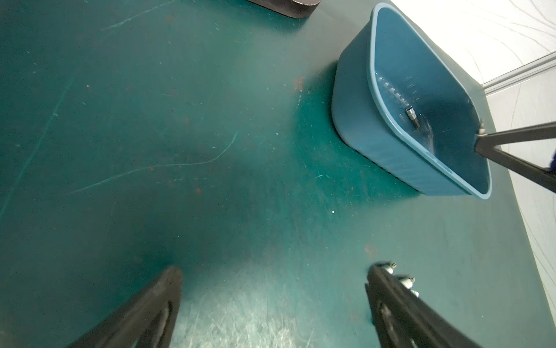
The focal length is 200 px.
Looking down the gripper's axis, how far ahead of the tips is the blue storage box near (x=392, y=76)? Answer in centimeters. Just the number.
24.6
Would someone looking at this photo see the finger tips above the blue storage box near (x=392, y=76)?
no
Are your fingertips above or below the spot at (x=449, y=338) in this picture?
above
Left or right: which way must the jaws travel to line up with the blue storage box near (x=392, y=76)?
right
